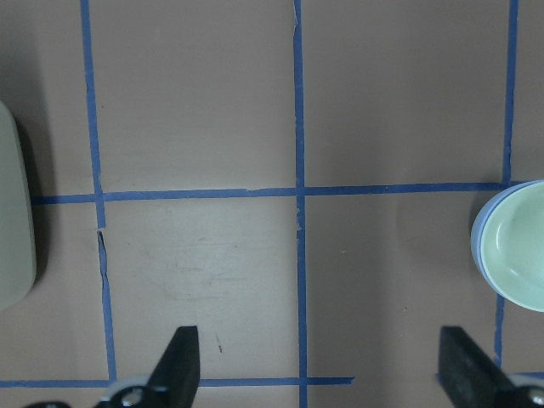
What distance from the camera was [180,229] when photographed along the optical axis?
1.566 feet

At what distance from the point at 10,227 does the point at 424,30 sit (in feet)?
1.692

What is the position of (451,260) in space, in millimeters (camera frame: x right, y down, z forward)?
(214, 66, 475)

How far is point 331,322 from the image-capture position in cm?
48.7

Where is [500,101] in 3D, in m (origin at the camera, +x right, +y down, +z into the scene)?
(0.259, -0.120, 0.451)

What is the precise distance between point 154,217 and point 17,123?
0.644 ft

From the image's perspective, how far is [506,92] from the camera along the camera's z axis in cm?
45.0

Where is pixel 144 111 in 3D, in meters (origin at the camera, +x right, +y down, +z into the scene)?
(-0.153, -0.110, 0.463)

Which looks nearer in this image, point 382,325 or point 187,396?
point 187,396

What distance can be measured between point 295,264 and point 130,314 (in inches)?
8.49

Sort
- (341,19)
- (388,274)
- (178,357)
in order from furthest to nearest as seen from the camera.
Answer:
(388,274) > (341,19) > (178,357)

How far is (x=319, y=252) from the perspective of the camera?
1.566ft

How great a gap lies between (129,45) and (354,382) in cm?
49.0

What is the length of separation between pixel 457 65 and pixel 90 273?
501 millimetres

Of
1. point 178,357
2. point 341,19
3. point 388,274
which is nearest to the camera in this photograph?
point 178,357

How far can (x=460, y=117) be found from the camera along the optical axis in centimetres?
45.4

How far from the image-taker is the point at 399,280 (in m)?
0.479

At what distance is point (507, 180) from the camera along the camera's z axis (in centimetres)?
46.4

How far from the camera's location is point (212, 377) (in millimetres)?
500

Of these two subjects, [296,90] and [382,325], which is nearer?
[296,90]

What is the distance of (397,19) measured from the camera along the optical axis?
44.3cm

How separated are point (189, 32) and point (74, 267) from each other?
316 millimetres

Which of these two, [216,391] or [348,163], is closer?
[348,163]
